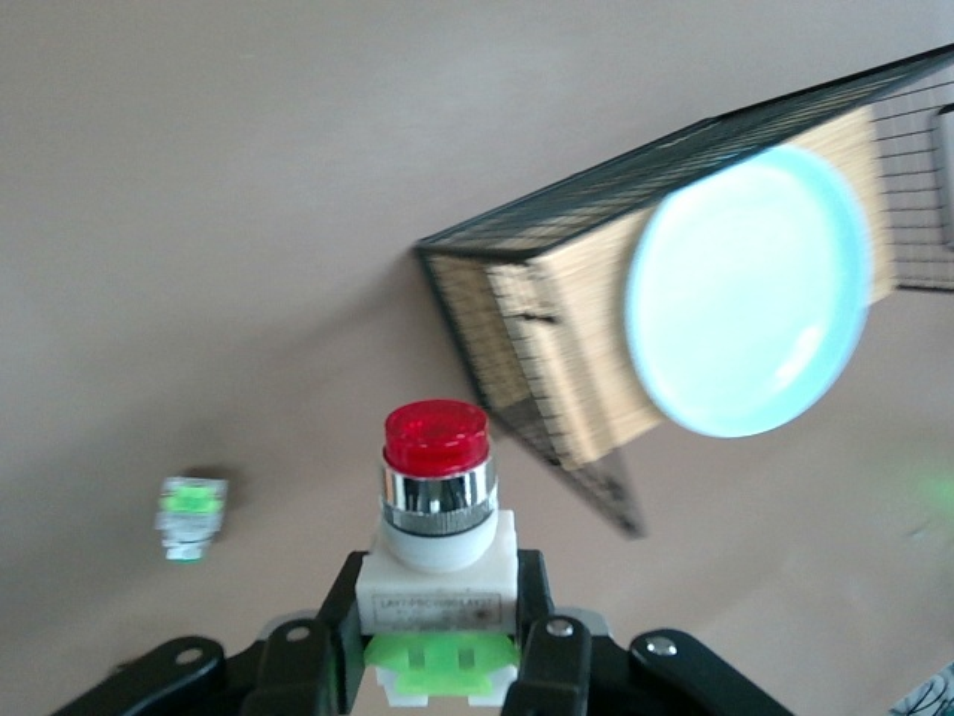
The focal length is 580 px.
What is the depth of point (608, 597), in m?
0.607
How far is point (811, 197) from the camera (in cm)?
37.8
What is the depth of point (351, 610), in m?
0.131
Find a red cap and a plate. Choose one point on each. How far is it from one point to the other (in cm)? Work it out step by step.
Red cap: at (436, 439), depth ≈ 13.6 cm
Plate: at (750, 279), depth ≈ 38.1 cm
Offset across the image ≈ 20.3 cm
Depth offset = 38.1 - 13.6 = 24.5 cm
Total distance = √(offset across the image² + depth offset²) = √(20.3² + 24.5²) = 31.8 cm
